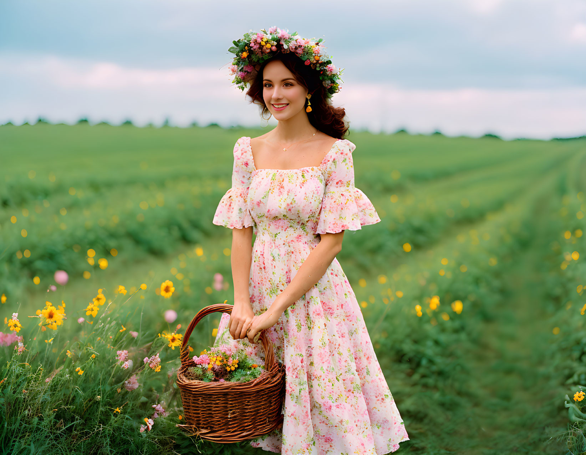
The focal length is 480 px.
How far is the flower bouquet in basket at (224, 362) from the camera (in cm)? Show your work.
Endpoints: (188, 367), (264, 368)
True size ≈ 36.8 cm
Apparent size = sqrt((264 - 188)^2 + (368 - 367)^2) = 76 px
Depth = focal length * true size / apparent size = 480 * 36.8 / 76 = 232.4 cm
